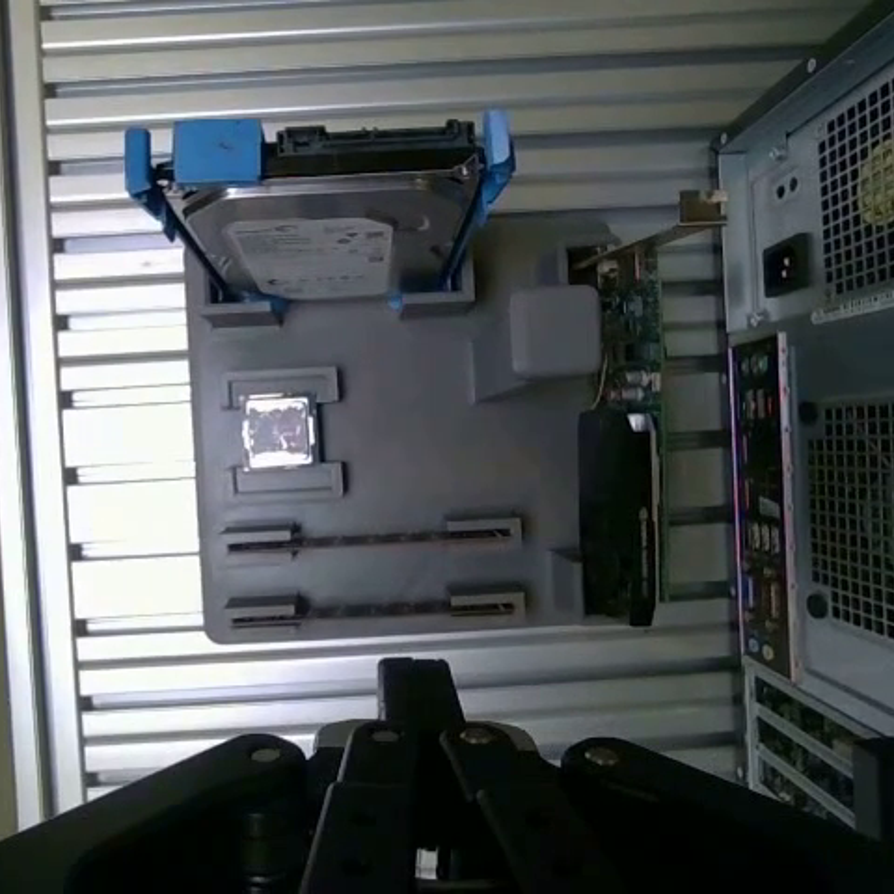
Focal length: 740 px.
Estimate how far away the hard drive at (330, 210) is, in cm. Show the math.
True size ≈ 11.1 cm
Edge pixels: (152, 215), (488, 206)
Size in pixels = √((488 - 152)² + (215 - 206)²) = 336 px
Distance = focal length × true size / size in pixels = 740 × 11.1 / 336 = 24.4 cm
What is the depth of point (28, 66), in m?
0.373
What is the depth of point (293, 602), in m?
0.366
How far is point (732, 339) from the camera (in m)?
0.364
